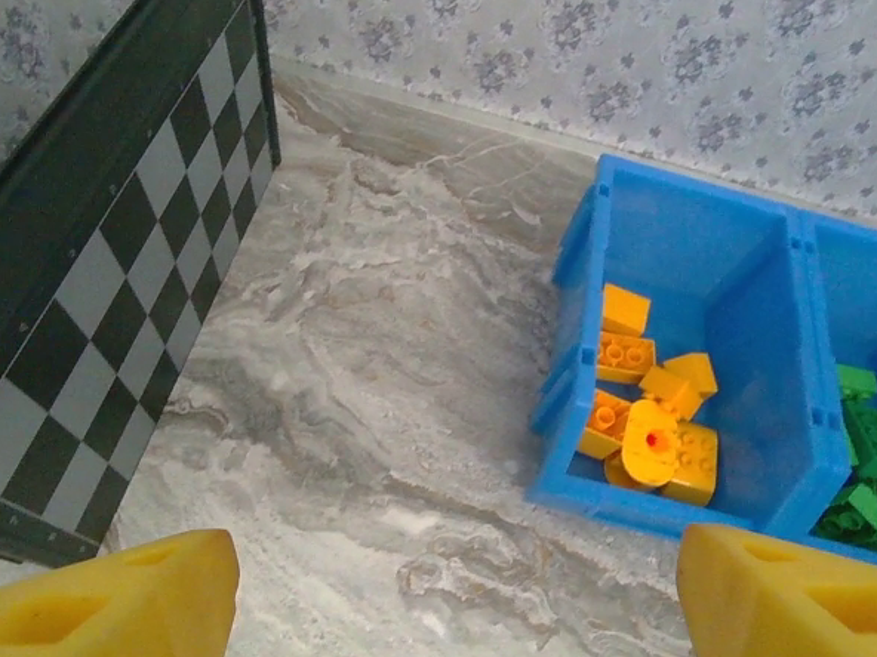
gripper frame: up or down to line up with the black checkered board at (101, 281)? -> For pointing at the black checkered board at (101, 281), the required vertical shift in the end effector's frame is down.
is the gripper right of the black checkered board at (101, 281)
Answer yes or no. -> yes
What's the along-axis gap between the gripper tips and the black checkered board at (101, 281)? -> The black checkered board at (101, 281) is 202 mm ahead.
